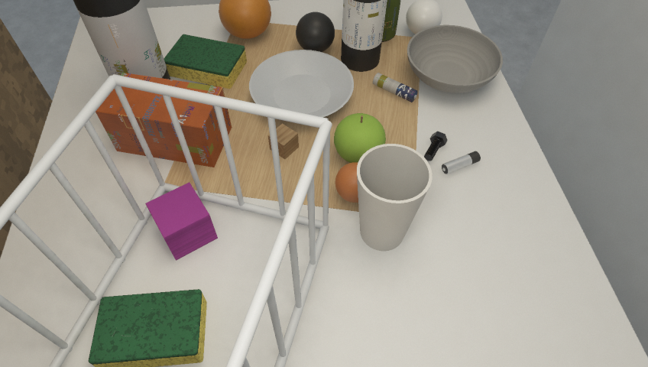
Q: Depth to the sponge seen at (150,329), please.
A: 0.441 metres
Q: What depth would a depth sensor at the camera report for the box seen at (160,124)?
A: 0.546 metres
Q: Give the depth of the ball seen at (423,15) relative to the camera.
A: 0.716 metres
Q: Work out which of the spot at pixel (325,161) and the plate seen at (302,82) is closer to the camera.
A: The spot at pixel (325,161)
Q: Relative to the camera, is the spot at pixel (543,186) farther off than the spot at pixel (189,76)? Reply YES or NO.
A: NO
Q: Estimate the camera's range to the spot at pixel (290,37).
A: 0.756 metres
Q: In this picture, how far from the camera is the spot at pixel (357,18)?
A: 0.636 metres
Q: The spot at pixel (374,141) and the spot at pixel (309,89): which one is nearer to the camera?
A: The spot at pixel (374,141)
